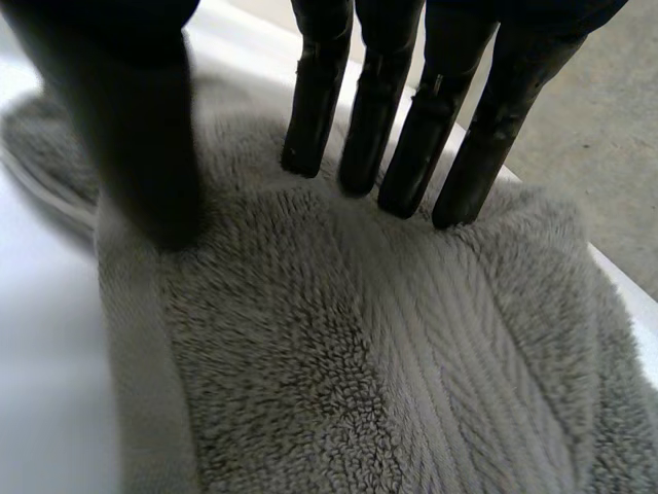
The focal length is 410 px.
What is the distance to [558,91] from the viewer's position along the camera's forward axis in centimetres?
65.2

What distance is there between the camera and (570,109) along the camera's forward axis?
0.636 metres

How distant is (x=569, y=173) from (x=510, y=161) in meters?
0.100

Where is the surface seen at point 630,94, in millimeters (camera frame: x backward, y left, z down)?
(-576, -438, -214)

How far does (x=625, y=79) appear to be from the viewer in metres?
0.581

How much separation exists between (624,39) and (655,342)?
44.0 cm

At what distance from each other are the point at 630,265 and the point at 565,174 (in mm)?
165

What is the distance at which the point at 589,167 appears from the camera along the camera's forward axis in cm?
61.2

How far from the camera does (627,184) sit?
1.882ft

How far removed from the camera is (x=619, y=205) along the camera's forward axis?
58.0 centimetres

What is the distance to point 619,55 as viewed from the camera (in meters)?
0.589

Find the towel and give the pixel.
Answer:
(412, 360)

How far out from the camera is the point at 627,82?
1.902 ft

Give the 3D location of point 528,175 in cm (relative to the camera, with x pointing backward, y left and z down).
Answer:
(-68.3, -34.5, -11.5)
